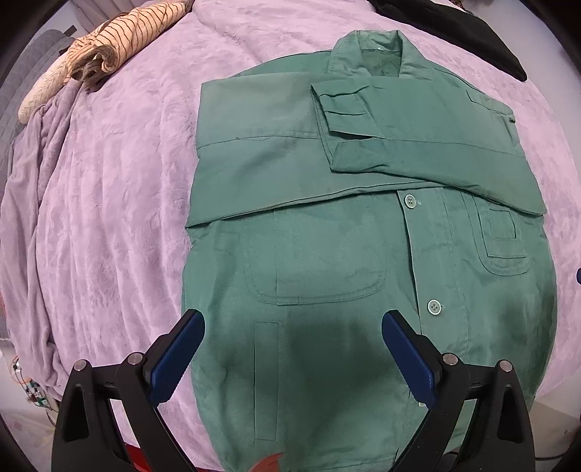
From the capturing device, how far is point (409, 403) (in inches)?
6.56

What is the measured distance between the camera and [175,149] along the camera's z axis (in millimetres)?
249

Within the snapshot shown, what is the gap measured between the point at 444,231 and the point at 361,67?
0.818 ft

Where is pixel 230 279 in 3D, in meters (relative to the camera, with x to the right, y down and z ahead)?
(-0.058, 0.029, 0.206)

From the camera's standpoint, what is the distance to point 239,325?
0.644 feet

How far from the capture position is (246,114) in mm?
235

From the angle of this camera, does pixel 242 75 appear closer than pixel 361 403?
No

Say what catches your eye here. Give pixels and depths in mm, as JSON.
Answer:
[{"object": "green jacket", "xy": [345, 254], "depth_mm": 204}, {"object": "lilac blanket", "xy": [108, 181], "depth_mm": 262}]

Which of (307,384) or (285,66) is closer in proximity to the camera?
(307,384)

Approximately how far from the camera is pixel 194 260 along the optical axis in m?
0.20

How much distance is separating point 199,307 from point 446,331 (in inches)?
9.48

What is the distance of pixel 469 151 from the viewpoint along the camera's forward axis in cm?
21.2

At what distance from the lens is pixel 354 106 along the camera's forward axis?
0.23m

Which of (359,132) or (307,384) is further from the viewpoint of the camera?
(359,132)

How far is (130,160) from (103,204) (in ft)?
0.27

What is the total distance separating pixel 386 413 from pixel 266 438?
126mm

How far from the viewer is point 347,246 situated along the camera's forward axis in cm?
20.6

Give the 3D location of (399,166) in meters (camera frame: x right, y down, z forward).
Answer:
(0.116, -0.089, 0.213)
